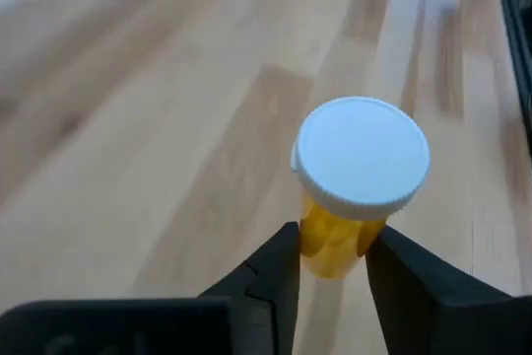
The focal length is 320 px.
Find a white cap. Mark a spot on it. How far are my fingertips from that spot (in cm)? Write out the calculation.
Where the fingertips would meet: at (331, 236), depth: about 11.0 cm
White cap: at (361, 152), depth: about 6.4 cm
Forward = object depth - fingertip depth = 6.4 - 11.0 = -4.6 cm
Right of the fingertips: about 0.2 cm
Down from the fingertips: about -2.5 cm
Total distance = sqrt(forward^2 + right^2 + down^2) = sqrt((-4.6)^2 + 0.2^2 + (-2.5)^2) = 5.2 cm
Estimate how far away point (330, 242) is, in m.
0.08
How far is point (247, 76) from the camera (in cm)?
26.2
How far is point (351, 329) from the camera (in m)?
0.17
